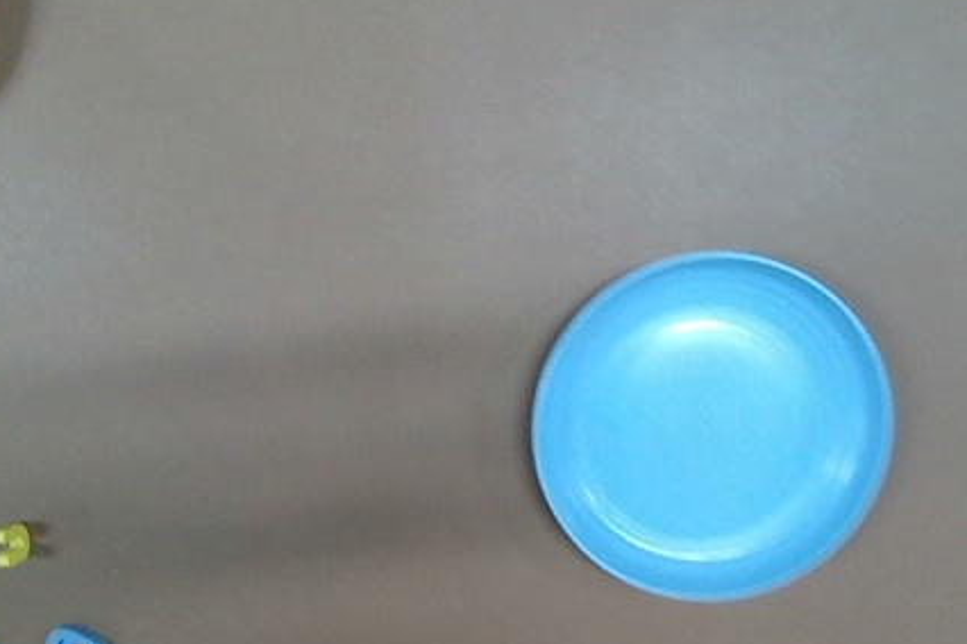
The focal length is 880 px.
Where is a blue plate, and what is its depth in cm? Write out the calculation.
Pixel: (716, 420)
Edge pixels: (534, 426), (893, 426)
Span in pixels = 893 - 534 = 359 px
True span ~ 19.8 cm
Depth = focal length * true span / span in pixels = 880 * 19.8 / 359 = 48.5 cm
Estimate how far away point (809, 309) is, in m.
0.484
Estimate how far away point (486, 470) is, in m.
0.521
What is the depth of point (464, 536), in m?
0.531
